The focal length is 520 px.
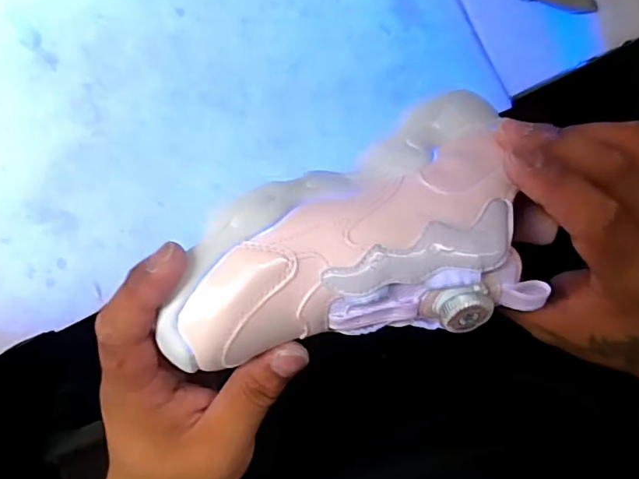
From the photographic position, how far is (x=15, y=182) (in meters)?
0.42

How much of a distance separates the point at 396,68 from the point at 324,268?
219mm

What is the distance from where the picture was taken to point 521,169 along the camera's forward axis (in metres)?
0.22

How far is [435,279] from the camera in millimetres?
224

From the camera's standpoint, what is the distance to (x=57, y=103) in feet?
1.33

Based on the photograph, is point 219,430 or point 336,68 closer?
point 219,430

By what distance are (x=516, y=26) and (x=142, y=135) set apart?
29.0 cm

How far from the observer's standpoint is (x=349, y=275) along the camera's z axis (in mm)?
218

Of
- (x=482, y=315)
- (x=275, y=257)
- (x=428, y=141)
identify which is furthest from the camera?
(x=428, y=141)

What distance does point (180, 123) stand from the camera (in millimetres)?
395

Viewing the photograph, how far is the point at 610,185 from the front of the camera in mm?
228

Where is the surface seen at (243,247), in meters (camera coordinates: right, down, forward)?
(-0.031, 0.003, 0.212)

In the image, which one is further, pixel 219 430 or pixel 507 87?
pixel 507 87

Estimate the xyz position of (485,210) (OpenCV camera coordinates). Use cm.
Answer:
(7.5, -1.3, 23.3)

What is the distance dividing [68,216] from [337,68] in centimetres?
24.5

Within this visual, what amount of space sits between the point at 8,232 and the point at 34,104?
0.11m

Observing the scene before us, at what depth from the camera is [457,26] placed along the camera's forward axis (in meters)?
0.38

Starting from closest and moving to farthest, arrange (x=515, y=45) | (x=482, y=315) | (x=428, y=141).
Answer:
(x=482, y=315) → (x=428, y=141) → (x=515, y=45)

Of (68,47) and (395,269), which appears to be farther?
(68,47)

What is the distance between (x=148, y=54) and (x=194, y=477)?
305 millimetres

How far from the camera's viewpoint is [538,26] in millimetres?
368

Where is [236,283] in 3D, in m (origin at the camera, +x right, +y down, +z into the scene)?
(-0.034, 0.018, 0.208)

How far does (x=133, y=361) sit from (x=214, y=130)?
0.728ft
